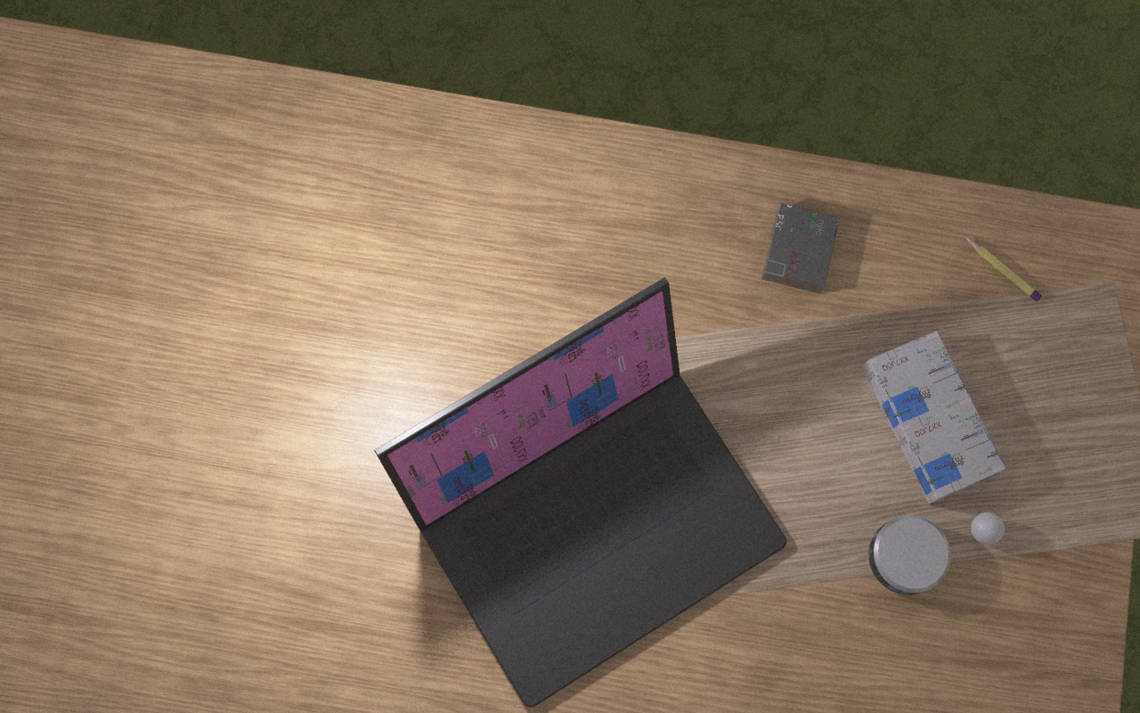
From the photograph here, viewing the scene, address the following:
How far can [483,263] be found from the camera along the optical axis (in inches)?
69.63

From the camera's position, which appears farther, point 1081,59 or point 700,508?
point 1081,59

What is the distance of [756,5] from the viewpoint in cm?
255.2

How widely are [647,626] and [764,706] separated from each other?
0.154 metres

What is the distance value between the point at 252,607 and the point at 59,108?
24.99 inches

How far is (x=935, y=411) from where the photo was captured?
1.705 meters

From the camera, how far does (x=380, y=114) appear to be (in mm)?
1808

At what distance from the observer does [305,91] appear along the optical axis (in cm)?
181.2

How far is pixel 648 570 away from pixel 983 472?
38.7 centimetres

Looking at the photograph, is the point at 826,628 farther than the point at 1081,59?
No

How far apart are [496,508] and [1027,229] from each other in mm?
707

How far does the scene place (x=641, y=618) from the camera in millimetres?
1665

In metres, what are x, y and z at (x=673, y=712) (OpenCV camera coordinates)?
(0.113, 0.386, 1.655)

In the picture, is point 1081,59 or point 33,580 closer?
point 33,580

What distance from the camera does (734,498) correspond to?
1700 millimetres

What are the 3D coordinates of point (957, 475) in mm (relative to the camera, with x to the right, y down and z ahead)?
(430, 132, 1688)

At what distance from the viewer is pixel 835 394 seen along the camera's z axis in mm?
1744
